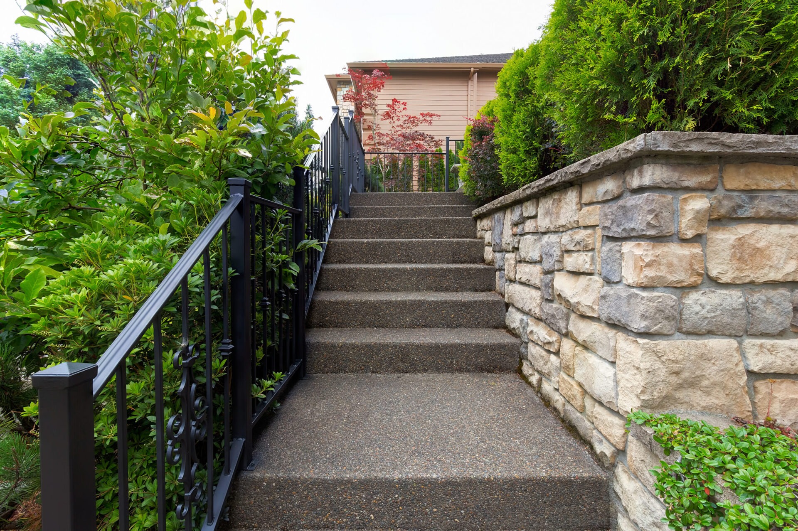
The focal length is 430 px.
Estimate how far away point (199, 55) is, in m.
1.770
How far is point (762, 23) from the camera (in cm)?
134.6
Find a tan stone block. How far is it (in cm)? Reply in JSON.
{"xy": [682, 376], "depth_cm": 136.5}
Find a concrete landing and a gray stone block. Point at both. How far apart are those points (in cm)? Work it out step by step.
Concrete landing: pixel (419, 457), depth ≈ 159.2 cm
Gray stone block: pixel (639, 310), depth ≈ 137.2 cm
Gap across the image ≈ 89.2 cm
Depth gap = 159.2 − 137.2 = 22.0 cm
Distance = √(gap across the image² + depth gap²) = √(89.2² + 22.0²) = 91.9 cm
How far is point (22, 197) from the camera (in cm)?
174.6
